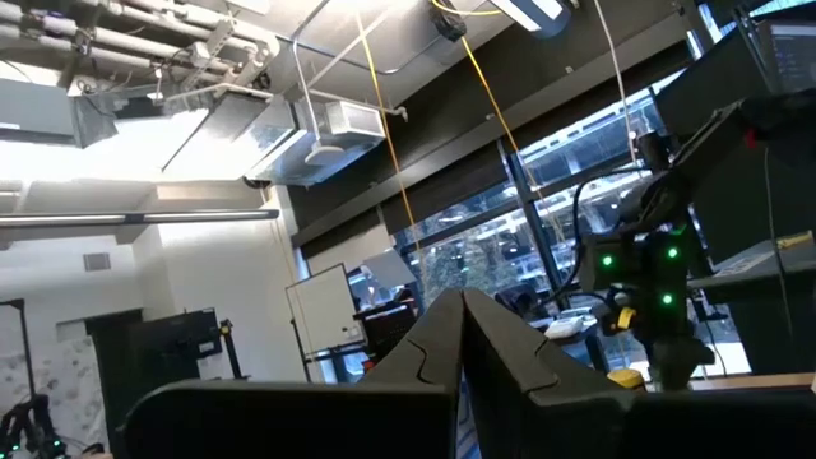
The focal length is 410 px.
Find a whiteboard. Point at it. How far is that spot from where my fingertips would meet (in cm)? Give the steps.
Where the fingertips would meet: at (450, 305), depth ≈ 11.0 cm
Whiteboard: at (321, 304), depth ≈ 442.9 cm
Ahead = object depth − fingertip depth = 442.9 − 11.0 = 431.9 cm
Right of the fingertips ≈ -97.5 cm
Down from the fingertips ≈ 73.7 cm
Straight-line distance = √(ahead² + right² + down²) = √(431.9² + (-97.5)² + 73.7²) = 448.9 cm
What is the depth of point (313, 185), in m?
4.751
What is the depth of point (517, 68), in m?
3.327
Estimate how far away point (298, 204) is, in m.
4.904
